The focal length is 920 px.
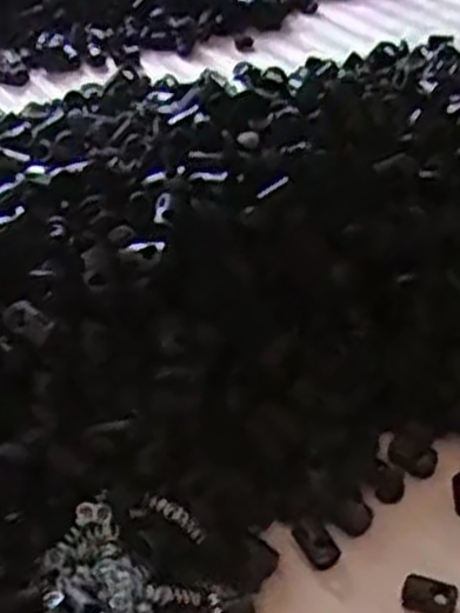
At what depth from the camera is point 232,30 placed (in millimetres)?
728

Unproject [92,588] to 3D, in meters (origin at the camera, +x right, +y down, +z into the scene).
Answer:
(-0.047, 0.097, 0.309)

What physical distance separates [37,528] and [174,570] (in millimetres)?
52

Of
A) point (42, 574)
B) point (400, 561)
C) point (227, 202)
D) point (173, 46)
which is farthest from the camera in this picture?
point (173, 46)

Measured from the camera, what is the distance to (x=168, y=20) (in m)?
0.732

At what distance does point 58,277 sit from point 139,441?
0.238 feet

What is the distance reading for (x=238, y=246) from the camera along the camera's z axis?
40.3 centimetres

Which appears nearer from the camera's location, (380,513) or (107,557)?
(107,557)

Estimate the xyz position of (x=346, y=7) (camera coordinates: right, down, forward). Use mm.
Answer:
(93, -240, 766)

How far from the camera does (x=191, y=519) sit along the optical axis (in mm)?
342

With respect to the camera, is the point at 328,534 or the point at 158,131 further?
the point at 158,131

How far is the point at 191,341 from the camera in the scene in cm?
38.5

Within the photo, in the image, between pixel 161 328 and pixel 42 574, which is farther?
pixel 161 328

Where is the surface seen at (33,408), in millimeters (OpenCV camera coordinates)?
(-74, 38, 341)

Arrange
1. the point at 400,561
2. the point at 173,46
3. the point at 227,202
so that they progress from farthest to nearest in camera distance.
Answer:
the point at 173,46 > the point at 227,202 > the point at 400,561

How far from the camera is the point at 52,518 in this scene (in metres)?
0.327

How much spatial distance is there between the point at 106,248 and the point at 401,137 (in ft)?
0.515

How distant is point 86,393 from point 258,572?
0.313ft

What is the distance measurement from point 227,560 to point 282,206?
0.157 metres

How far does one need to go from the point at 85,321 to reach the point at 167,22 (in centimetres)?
43.3

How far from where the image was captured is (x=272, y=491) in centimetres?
37.4

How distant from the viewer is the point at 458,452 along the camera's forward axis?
0.398m

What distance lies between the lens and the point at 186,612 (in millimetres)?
327
